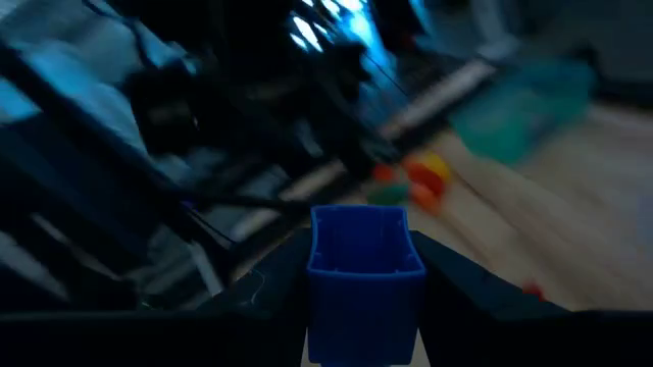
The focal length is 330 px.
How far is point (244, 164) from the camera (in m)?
1.028
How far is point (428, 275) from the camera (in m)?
0.083
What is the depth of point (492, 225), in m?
0.449
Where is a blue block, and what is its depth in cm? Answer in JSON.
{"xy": [350, 341], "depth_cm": 8.4}
